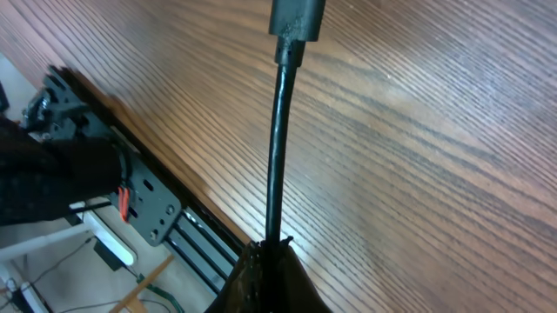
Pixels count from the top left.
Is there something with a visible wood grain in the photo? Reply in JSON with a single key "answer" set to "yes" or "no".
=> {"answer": "yes"}
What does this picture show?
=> A close-up from a wrist or gripper camera shows a black rod-like part over a brown wood-grain surface, with dark mechanical equipment and cables at the left.
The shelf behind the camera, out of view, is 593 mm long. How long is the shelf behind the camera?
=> 593 mm
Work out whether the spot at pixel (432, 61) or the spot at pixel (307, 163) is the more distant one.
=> The spot at pixel (307, 163)
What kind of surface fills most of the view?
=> A brown wood-grain tabletop
